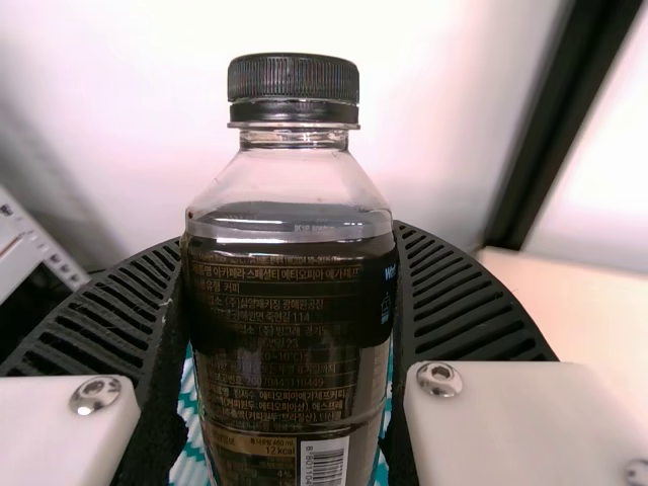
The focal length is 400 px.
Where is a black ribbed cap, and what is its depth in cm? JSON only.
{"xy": [273, 86], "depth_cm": 9.8}
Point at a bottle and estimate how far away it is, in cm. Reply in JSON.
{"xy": [289, 243], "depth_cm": 9.2}
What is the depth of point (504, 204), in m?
0.36
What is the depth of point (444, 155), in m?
0.39
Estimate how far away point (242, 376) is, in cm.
9.9
